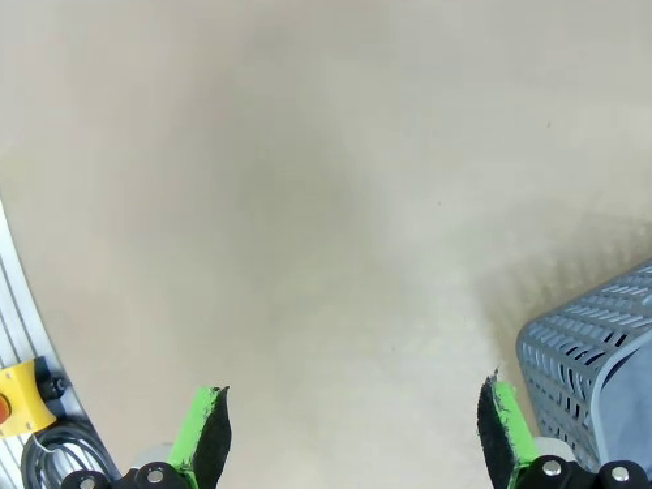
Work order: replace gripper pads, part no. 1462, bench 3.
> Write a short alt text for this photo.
A wrist-camera view of an open gripper above a plain beige surface, with other objects at the edges.
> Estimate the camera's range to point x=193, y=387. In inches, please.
The depth is 12.1 inches.
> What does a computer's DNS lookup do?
Turns domain names into IP addresses
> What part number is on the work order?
The part number is 1462.
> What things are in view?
Gripper fingers, grey basket, yellow button box, coiled cable, metal rail
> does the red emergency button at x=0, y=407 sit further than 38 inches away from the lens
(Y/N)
N
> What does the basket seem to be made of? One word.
Plastic
